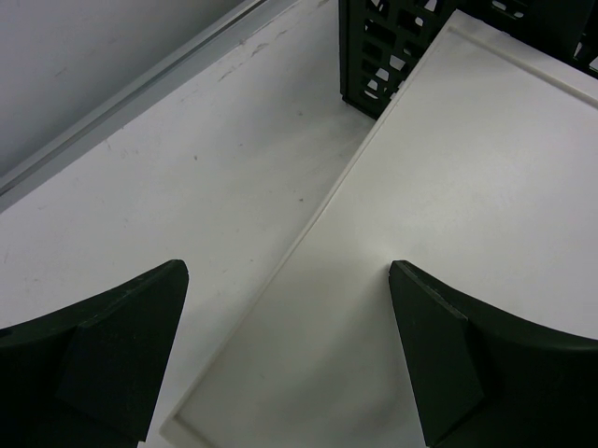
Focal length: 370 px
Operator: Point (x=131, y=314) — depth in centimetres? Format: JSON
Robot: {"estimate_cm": 10.3}
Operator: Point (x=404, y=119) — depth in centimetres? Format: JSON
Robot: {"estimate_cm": 15.5}
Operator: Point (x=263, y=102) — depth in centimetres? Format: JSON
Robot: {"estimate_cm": 33.8}
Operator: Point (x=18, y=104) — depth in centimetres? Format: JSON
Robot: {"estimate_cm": 34.4}
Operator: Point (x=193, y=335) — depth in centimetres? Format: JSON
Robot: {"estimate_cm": 31.5}
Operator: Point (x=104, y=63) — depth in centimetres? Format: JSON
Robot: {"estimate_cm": 35.9}
